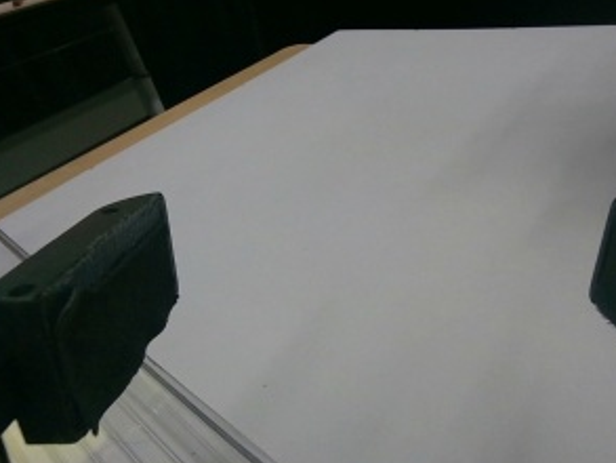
Which lies at the greater depth: the tray located at (181, 434) or point (488, 59)? Answer in a sentence.
Answer:
Between the tray located at (181, 434) and point (488, 59), the greater distance from the camera belongs to point (488, 59).
Camera-to-point (49, 257) range? Tell me briefly.
Answer:
In camera coordinates, point (49, 257) has a depth of 72 mm.
Which is farther out, point (318, 293) or point (303, 424)? Answer in a sentence.
Answer:
Of the pair point (318, 293) and point (303, 424), the one farther out is point (318, 293).
Depth of point (270, 379) from the viewer? Tell me briefly.
Answer:
Point (270, 379) is at a depth of 203 mm.
Point (72, 384) — depth? Tell me briefly.
Answer:
Point (72, 384) has a depth from the camera of 67 mm.
what depth is point (572, 207) at
Tell me briefly.
Answer:
Point (572, 207) appears at a camera distance of 246 mm.
